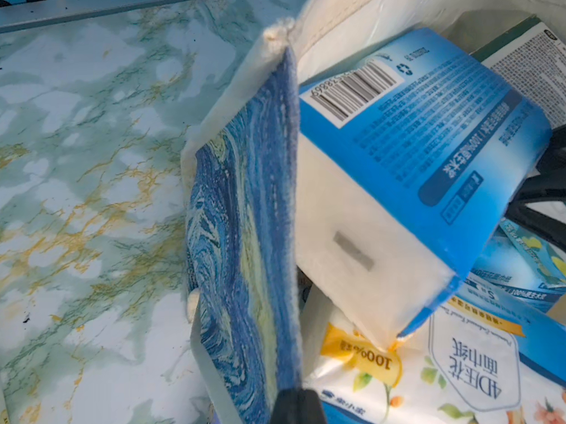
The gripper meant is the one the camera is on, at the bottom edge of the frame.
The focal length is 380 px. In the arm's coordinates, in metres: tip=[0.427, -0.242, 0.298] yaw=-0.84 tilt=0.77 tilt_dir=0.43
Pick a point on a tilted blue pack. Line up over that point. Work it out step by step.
Tilted blue pack: pixel (420, 144)
Spot straight below the gripper: (209, 335)
Offset right in the picture ≈ 0.061 m
Offset up in the picture ≈ 0.083 m
Picture right, in the arm's axes = (cos(yaw), sin(yaw)) = (cos(-0.84), sin(-0.84)) = (0.667, -0.745)
Picture up, in the arm's axes = (-sin(yaw), cos(yaw)) = (0.745, 0.667)
Move = offset right × picture right + offset up × picture up = 0.061 × (0.667, -0.745) + 0.083 × (0.745, 0.667) = (0.103, 0.010) m
Goal = tip + move = (0.427, -0.242) + (0.103, 0.010) = (0.530, -0.232) m
Length of the move = √(0.103² + 0.010²) = 0.103 m
Lined up already (within 0.02 m)? 0.103 ≥ 0.02, so no
